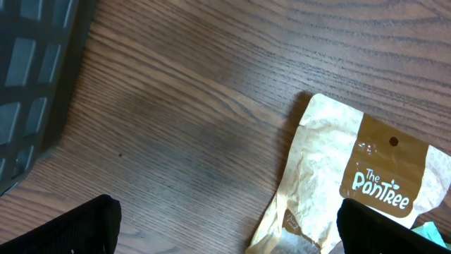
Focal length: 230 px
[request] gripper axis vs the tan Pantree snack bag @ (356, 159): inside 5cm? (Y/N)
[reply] N
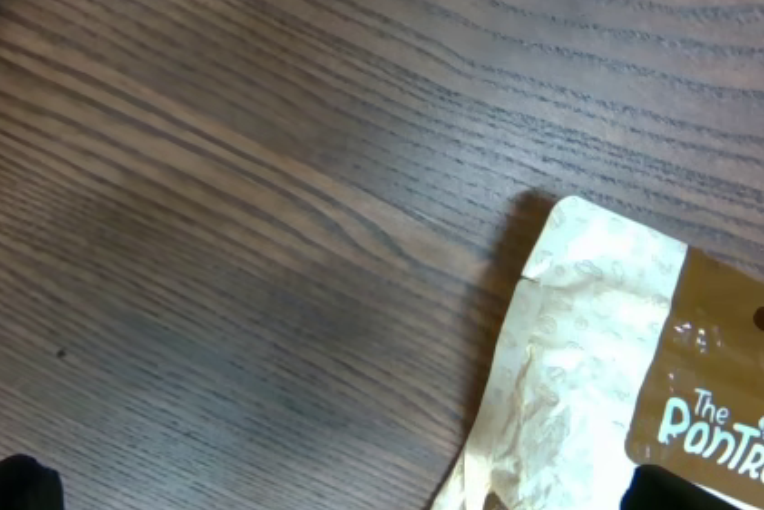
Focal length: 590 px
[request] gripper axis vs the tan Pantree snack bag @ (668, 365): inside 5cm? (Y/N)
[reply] N
